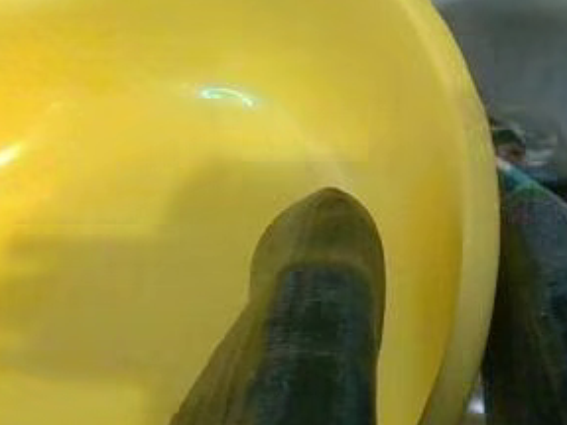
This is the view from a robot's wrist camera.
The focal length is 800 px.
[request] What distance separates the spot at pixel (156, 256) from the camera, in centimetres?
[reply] It's 14.6 cm away.
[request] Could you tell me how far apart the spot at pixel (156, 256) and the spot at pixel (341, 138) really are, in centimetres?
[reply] I'd say 4.1 cm.
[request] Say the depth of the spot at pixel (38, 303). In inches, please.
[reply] Depth: 5.9 in.
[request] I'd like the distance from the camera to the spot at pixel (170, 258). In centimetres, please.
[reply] The spot at pixel (170, 258) sits about 14.5 cm away.
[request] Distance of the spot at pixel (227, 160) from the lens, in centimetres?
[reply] It's 14.4 cm away.
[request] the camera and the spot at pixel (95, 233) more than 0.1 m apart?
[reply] yep
